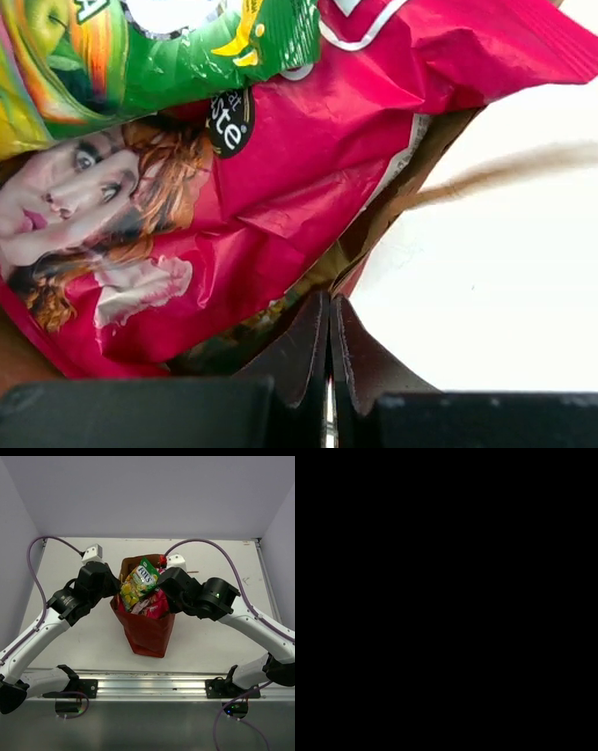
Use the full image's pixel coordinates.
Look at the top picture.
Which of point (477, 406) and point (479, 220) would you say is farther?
point (479, 220)

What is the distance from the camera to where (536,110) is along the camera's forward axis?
1.360 ft

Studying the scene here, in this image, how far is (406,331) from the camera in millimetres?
427

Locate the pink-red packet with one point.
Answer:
[337,137]

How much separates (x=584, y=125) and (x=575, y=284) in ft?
0.506

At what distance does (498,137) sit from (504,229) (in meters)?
0.087

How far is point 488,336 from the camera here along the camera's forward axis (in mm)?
427

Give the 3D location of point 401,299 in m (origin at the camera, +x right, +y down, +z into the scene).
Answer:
(0.098, 0.072, 0.425)

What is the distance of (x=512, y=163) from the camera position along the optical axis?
417 mm

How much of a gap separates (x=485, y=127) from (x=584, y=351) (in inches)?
9.67

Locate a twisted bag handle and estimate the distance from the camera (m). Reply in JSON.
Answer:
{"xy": [533, 167], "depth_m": 0.417}

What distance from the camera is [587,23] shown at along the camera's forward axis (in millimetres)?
411

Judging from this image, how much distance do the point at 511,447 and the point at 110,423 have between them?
2.8cm

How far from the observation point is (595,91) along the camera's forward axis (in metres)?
0.412

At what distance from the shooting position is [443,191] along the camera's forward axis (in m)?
0.419

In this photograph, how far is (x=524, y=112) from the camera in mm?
414

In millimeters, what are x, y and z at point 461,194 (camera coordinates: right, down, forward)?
(153, -28, 419)

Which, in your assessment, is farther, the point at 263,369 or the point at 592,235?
the point at 592,235

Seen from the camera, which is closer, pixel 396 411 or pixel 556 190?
pixel 396 411
